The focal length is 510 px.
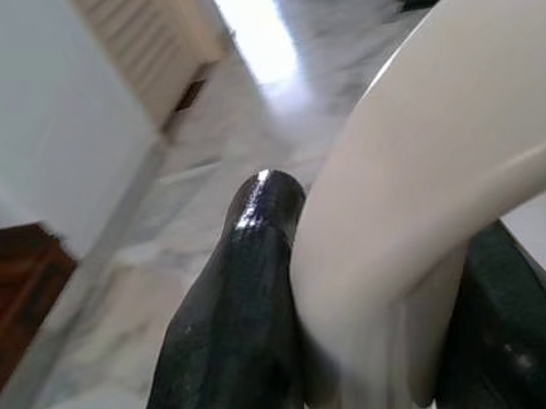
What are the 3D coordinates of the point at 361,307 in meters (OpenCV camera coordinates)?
(0.010, 0.012, 0.057)

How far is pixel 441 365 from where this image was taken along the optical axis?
7.0 centimetres

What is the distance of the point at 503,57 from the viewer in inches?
2.44

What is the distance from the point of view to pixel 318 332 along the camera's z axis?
0.200 ft

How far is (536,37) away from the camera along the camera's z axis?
0.196 ft

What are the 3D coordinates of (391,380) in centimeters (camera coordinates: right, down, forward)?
(1.6, 2.3, 6.5)

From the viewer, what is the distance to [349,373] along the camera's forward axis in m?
0.063

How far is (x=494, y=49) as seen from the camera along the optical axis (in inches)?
2.48

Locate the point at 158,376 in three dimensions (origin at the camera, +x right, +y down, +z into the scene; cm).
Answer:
(-1.3, 2.0, 5.9)

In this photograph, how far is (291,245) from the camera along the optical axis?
70 mm

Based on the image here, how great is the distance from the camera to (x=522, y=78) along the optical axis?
6.0cm

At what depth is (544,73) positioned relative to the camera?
5.8 centimetres
